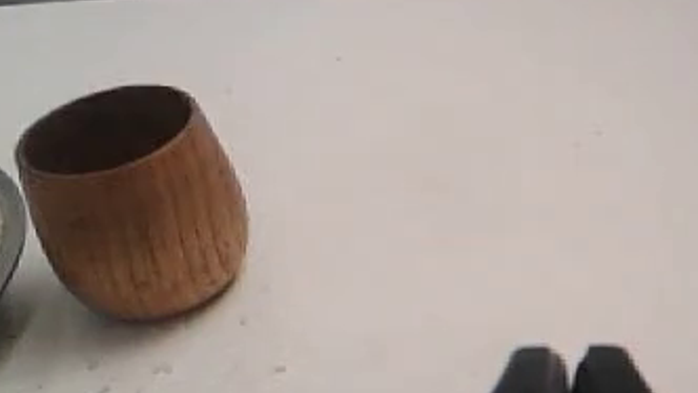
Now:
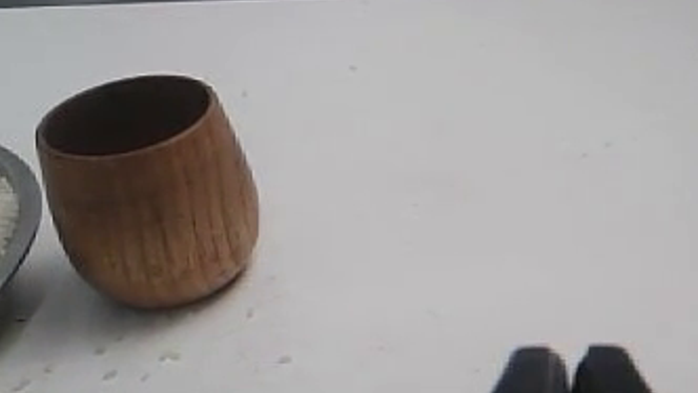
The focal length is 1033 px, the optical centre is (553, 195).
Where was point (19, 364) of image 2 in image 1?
[13, 383]
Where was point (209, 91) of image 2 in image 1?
[190, 101]
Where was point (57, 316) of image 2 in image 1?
[48, 331]
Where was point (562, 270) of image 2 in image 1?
[555, 265]
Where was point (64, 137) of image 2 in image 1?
[44, 156]
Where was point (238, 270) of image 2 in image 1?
[229, 278]
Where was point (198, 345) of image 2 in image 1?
[191, 357]
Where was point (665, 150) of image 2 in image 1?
[656, 135]
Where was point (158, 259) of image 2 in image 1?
[147, 273]
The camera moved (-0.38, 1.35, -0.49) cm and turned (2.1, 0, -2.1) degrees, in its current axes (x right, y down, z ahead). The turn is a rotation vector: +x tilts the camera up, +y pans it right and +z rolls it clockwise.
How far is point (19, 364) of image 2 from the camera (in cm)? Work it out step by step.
In image 1: (13, 383)
Lens distortion: small
Corrected for the turn = (13, 383) rotated by (-2.1, 0, 2.1) degrees = (2, 402)
Parallax in y = 402 − 364 = 38 px
Pixels from centre = 402 − 195 = 207 px
Depth = (focal length × move down − pixels from centre × move ahead) ÷ parallax = (1033 × 1.35 − 207 × (-0.49)) ÷ 38 = (1394.55 − (-101.43)) ÷ 38 = 1495.98 ÷ 38 = 39.4 cm
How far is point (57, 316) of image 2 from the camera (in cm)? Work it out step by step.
In image 1: (48, 331)
Lens distortion: small
Corrected for the turn = (48, 331) rotated by (-2.1, 0, 2.1) degrees = (40, 351)
Parallax in y = 351 − 316 = 35 px
Pixels from centre = 351 − 195 = 156 px
Depth = (focal length × move down − pixels from centre × move ahead) ÷ parallax = (1033 × 1.35 − 156 × (-0.49)) ÷ 35 = (1394.55 − (-76.44)) ÷ 35 = 1470.99 ÷ 35 = 42.0 cm
